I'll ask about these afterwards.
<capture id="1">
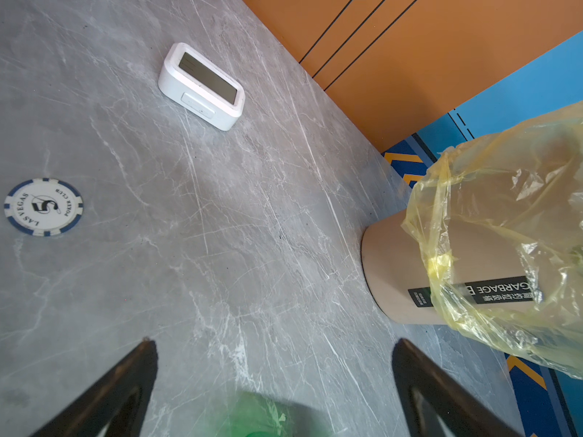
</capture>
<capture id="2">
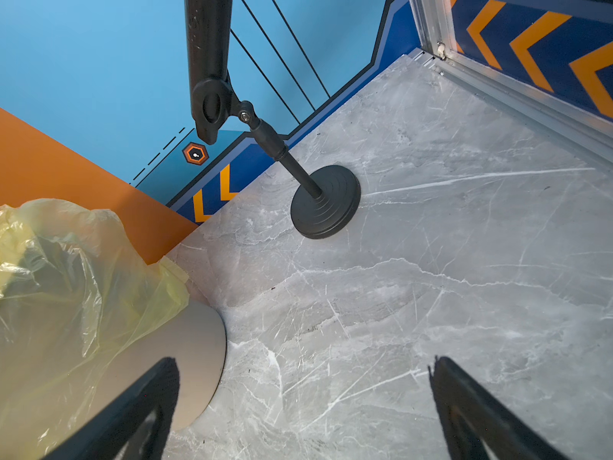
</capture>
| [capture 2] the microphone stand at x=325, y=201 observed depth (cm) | 36.7 |
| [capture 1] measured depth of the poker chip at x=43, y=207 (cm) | 15.8 |
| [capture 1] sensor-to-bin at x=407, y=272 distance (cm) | 32.8 |
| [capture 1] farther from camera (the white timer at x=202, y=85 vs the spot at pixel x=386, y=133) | spot at pixel x=386, y=133 |
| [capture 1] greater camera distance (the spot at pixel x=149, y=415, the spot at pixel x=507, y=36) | spot at pixel x=507, y=36 |
